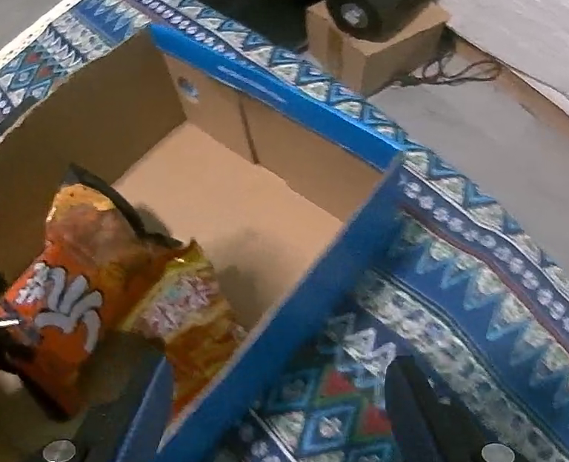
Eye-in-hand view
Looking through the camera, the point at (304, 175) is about 32 centimeters away.
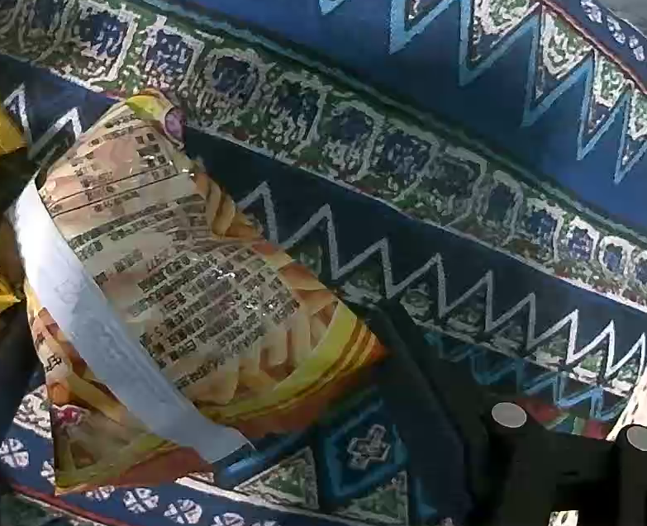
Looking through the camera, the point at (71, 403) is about 8 centimeters away.
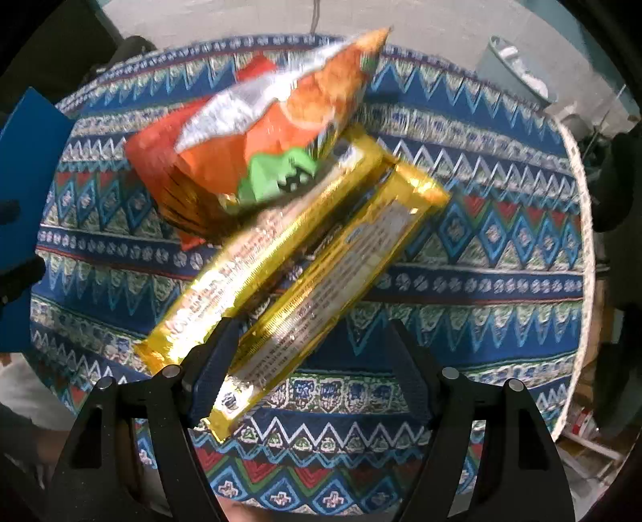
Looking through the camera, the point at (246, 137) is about 10 centimeters away.
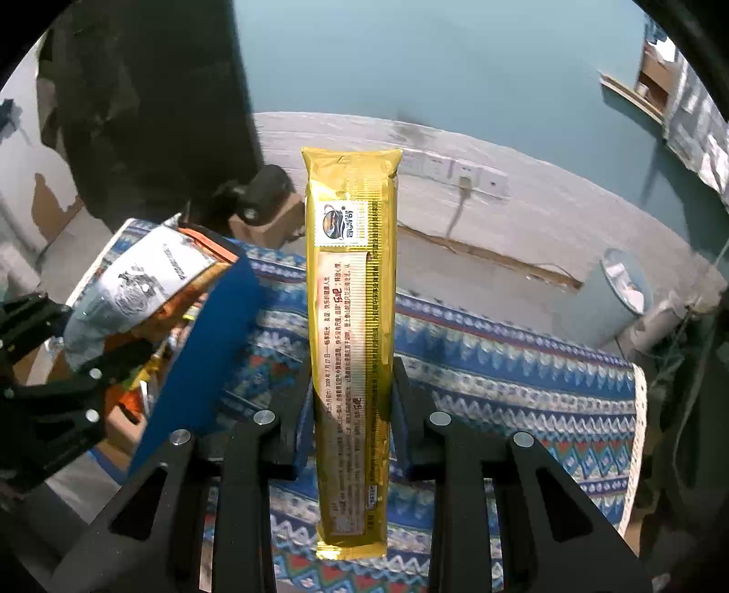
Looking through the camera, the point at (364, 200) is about 9 centimeters away.
